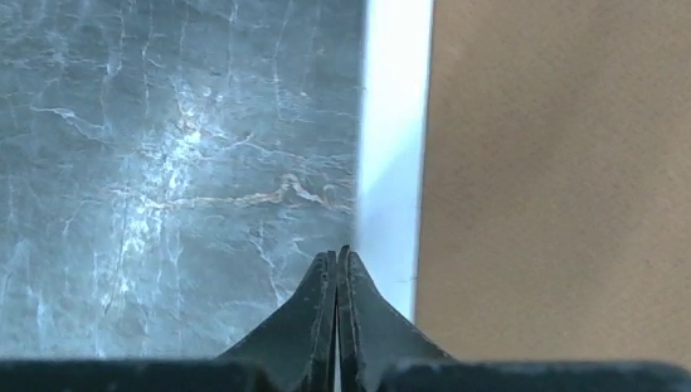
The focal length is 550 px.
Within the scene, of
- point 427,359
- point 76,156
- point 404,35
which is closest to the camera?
point 427,359

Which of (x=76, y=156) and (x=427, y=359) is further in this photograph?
(x=76, y=156)

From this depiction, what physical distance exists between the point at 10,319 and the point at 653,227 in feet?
0.71

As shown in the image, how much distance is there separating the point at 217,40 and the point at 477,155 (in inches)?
3.61

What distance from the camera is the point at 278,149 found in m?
0.18

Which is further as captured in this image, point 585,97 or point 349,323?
point 585,97

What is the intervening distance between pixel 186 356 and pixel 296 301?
0.10 m

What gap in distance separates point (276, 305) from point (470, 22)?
112 millimetres

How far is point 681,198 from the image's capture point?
0.17 meters

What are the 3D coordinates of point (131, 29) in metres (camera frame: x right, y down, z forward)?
(-0.070, -0.054, 0.177)

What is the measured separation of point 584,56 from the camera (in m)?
0.17

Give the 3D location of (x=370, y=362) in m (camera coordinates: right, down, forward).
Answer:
(0.004, 0.023, 0.076)

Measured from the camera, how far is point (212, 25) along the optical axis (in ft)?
0.58

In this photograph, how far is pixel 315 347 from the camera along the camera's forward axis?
0.08m

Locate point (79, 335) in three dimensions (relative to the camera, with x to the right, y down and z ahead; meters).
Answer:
(-0.092, 0.049, 0.188)

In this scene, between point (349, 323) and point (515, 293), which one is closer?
point (349, 323)

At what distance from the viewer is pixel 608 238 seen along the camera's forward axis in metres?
0.17

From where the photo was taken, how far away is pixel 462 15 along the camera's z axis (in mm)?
164

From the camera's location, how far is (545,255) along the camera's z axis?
0.17 meters

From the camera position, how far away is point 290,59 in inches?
7.07

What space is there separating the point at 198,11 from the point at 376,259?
3.87 inches

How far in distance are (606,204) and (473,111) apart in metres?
0.05

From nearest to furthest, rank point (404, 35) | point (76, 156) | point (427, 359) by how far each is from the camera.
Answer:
point (427, 359), point (404, 35), point (76, 156)
